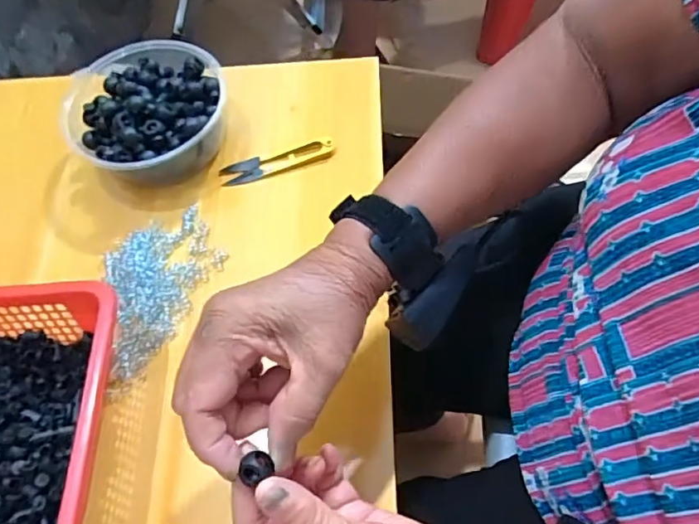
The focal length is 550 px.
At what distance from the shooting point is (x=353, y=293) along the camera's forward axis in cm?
29.4

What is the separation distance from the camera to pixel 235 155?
0.52m

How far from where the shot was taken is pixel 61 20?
1.10m

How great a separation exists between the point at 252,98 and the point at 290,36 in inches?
32.74

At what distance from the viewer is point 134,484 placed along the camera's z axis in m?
0.40

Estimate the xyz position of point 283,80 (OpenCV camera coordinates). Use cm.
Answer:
(-6.7, -18.6, 56.5)

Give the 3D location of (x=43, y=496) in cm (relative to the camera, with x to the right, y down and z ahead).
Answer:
(-20.2, 15.5, 37.6)

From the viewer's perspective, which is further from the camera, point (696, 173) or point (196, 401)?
point (196, 401)

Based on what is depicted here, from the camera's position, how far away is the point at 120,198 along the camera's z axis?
51.3 centimetres

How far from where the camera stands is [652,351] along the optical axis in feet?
0.78

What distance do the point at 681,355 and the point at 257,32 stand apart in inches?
52.14

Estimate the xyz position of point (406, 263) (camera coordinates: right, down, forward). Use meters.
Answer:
(0.033, 0.001, 0.314)

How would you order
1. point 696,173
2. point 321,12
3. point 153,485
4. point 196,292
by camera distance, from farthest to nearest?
1. point 321,12
2. point 196,292
3. point 153,485
4. point 696,173

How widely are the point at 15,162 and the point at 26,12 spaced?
62.2cm

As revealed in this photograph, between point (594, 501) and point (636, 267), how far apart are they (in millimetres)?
149

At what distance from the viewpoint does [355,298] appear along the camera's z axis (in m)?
0.30

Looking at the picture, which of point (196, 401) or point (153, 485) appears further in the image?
point (153, 485)

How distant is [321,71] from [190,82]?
0.14 m

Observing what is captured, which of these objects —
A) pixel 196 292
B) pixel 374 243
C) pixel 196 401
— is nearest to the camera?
pixel 196 401

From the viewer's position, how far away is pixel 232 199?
0.51 metres

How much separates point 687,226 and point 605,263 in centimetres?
5.0

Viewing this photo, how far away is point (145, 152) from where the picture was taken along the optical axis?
466 millimetres

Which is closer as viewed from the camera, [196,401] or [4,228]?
[196,401]
